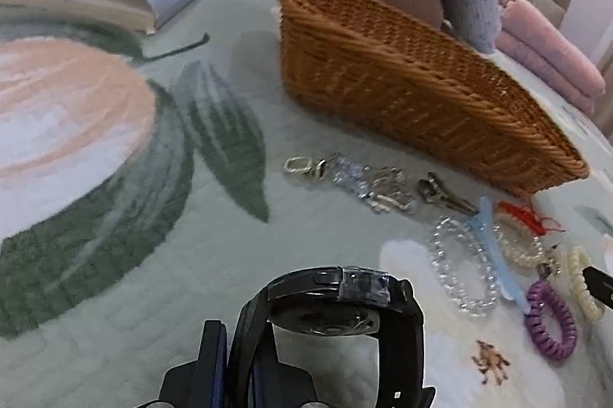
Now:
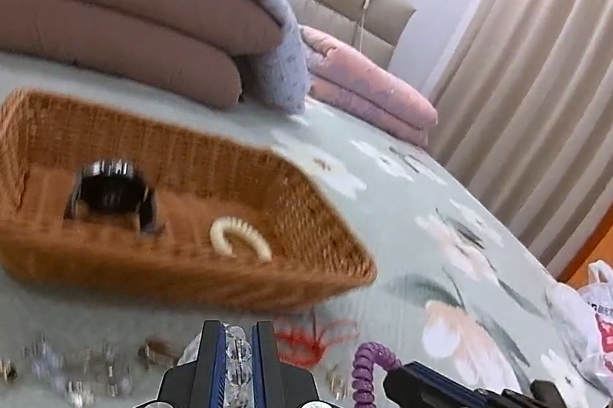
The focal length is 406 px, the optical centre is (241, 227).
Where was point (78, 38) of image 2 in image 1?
out of view
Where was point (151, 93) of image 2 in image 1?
hidden
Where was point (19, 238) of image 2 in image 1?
[350, 50]
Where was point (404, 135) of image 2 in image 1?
[573, 100]
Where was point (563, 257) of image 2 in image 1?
out of view
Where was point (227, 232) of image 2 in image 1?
hidden
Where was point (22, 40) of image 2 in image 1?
out of view
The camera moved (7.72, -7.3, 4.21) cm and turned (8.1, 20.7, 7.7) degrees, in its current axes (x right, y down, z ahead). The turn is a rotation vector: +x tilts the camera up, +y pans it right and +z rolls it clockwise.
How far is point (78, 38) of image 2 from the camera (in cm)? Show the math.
In image 1: out of view, so can't triangulate
Depth by eye: about 54.0 cm
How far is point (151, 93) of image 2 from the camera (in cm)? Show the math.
In image 1: hidden, so can't triangulate
Depth by eye: about 61.7 cm
